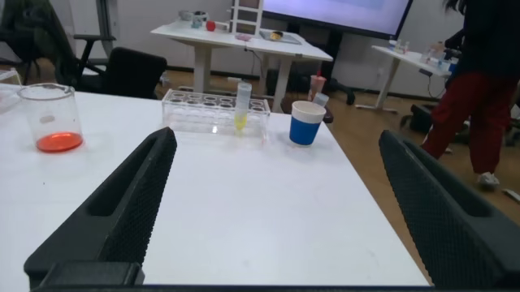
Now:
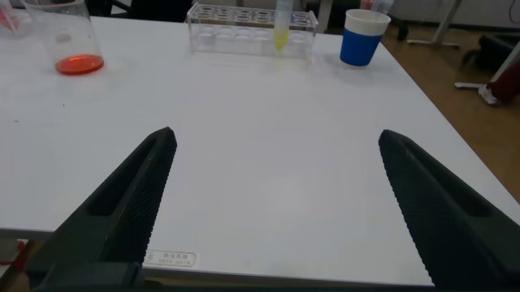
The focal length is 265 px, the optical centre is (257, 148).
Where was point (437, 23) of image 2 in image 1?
[378, 92]
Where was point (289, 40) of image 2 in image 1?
[247, 123]
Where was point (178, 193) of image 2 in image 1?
[150, 266]
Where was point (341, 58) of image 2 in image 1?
[290, 138]
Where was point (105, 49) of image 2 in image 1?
[84, 126]
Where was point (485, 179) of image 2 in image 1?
[395, 244]
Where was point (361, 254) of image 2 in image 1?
out of view
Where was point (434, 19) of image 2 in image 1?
[375, 88]
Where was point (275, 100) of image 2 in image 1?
[234, 177]
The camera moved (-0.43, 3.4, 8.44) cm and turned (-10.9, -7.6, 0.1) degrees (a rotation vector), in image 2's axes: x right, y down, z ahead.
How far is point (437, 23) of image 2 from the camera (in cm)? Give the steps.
Same point in image 1: (378, 92)
Lens distortion: small
With the camera's turn undone = (378, 92) rotated by (10.9, 7.6, -0.1) degrees = (433, 29)
Shift in y = 29 - 23 = 6 px, too small to triangulate
Depth by eye ~ 317.2 cm
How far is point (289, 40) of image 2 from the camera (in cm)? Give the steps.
Same point in image 1: (247, 123)
Lens distortion: small
With the camera's turn undone = (247, 123) rotated by (10.9, 7.6, -0.1) degrees = (283, 70)
Shift in y = 70 - 40 = 30 px
Pixels from centre = 70 - 148 = -78 px
Depth = (focal length * move down - pixels from centre * move ahead) / shift = (265 * 3.4 - (-78) * 8.44) / 30 = (901 - (-658.32)) / 30 = 1559.32 / 30 = 52.0 cm
